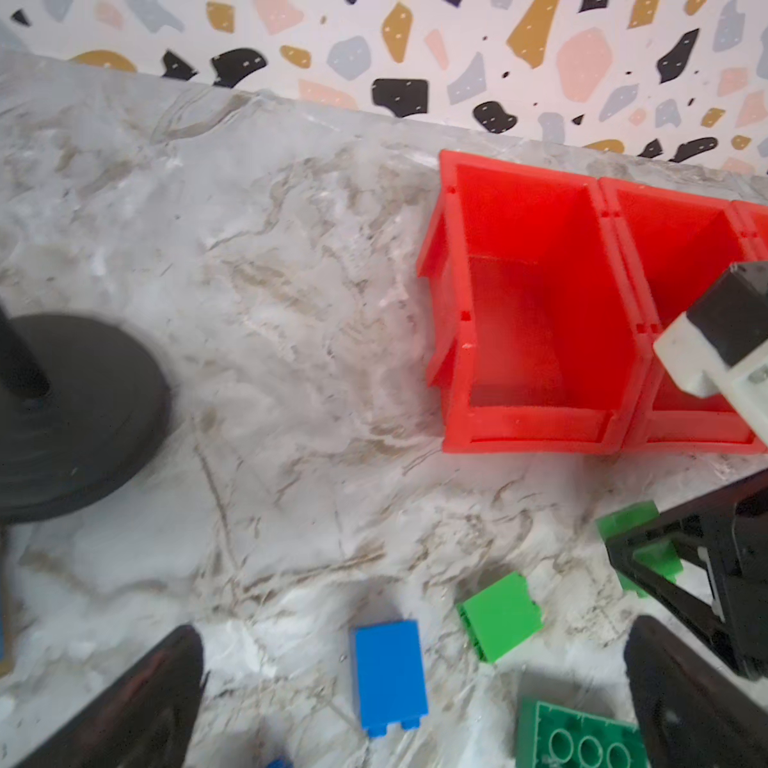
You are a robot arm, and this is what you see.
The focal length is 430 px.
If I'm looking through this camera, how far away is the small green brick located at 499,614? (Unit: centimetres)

about 23.9 centimetres

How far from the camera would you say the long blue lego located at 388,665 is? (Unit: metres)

about 0.203 metres

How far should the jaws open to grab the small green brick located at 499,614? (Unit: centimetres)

about 4.0 centimetres

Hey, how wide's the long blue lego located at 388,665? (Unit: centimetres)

about 3.2 centimetres

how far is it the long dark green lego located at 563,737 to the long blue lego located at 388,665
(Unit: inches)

about 3.9 inches

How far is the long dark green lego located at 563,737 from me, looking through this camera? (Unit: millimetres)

about 220 millimetres

